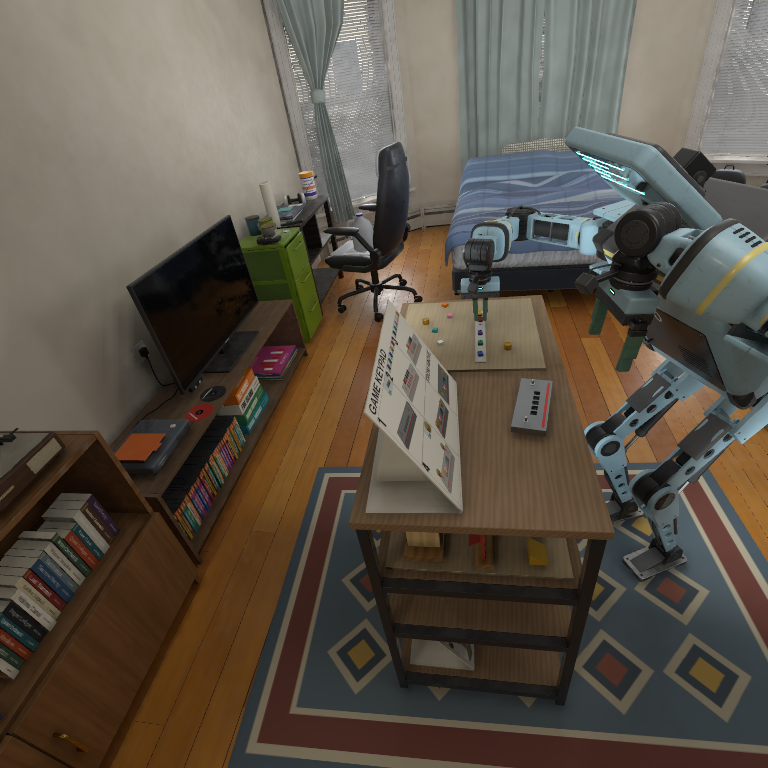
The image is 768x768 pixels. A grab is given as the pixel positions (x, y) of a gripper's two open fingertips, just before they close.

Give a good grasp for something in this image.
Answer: [[513, 405], [552, 410]]

